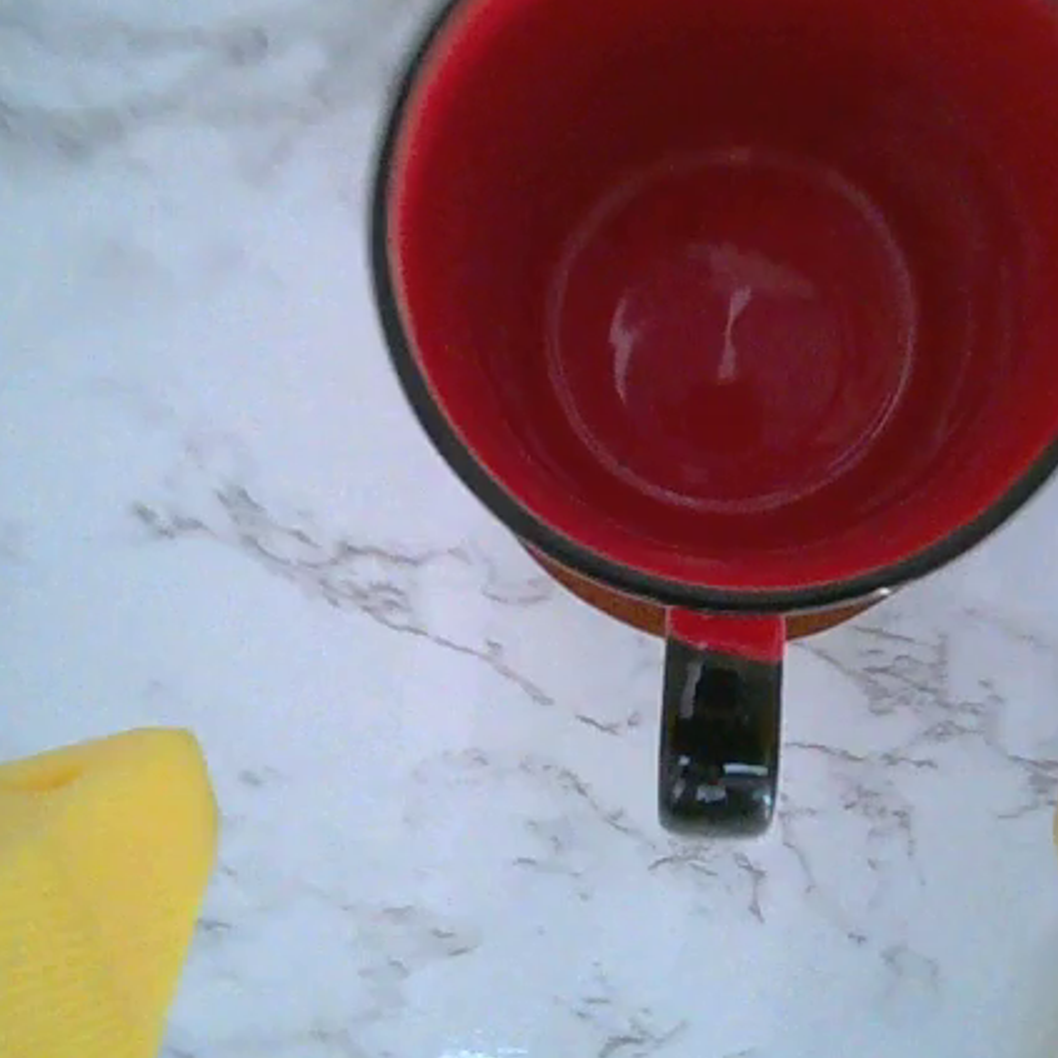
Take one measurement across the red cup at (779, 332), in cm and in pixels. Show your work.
Physical span ≈ 8.7 cm
Edge pixels: (420, 41), (1007, 517)
Span in pixels = sqrt((1007 - 420)^2 + (517 - 41)^2) = 756 px
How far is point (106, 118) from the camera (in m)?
0.215
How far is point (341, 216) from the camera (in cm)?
21.1
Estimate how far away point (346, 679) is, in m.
0.211
